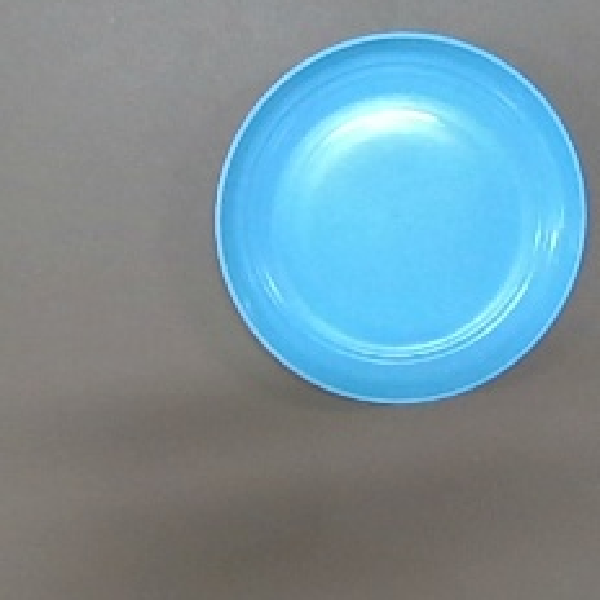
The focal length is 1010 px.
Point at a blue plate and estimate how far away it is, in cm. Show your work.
Pixel: (402, 218)
Opposite edges: (213, 218), (588, 218)
Size in pixels = 588 − 213 = 375 px
True size ≈ 19.9 cm
Depth = focal length × true size ÷ size in pixels = 1010 × 19.9 ÷ 375 = 53.6 cm
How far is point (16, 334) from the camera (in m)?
0.57
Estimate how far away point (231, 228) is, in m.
0.54
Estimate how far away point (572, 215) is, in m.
0.53
